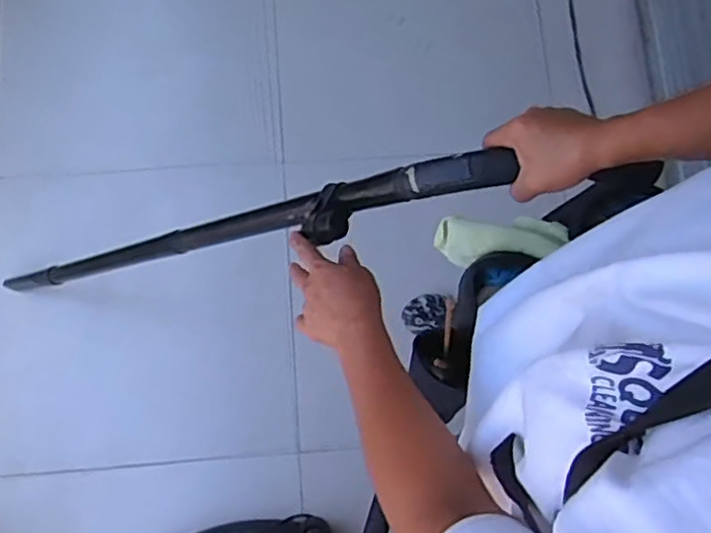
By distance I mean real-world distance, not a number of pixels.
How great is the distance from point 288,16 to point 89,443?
3.583 feet

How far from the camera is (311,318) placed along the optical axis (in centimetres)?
62.0

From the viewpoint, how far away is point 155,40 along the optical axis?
4.751ft

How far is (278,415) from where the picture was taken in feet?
4.412

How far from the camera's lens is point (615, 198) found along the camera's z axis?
0.694 m

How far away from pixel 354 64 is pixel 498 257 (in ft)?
3.760

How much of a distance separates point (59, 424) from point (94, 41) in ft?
2.592

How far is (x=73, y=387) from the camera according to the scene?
1314mm

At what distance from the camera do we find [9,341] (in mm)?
1327

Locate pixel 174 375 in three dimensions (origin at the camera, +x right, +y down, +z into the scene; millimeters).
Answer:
(-364, 220, 1345)

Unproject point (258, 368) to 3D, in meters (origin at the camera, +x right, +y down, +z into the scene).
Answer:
(-0.196, 0.208, 1.355)

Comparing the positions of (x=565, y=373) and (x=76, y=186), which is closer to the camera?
(x=565, y=373)

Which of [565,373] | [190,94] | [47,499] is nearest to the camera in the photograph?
[565,373]

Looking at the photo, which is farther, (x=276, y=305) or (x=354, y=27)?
(x=354, y=27)

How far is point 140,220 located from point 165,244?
0.517 m

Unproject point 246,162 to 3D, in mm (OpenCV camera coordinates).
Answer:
(-234, -223, 1433)

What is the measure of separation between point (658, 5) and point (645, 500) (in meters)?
1.624

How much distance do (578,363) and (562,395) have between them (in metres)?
0.018

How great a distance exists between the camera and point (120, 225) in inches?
55.07

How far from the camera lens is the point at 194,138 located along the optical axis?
1.424m

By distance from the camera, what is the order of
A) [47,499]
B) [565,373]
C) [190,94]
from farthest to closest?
[190,94] > [47,499] > [565,373]

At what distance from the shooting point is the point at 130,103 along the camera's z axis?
1416 millimetres

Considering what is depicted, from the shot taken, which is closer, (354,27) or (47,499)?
(47,499)
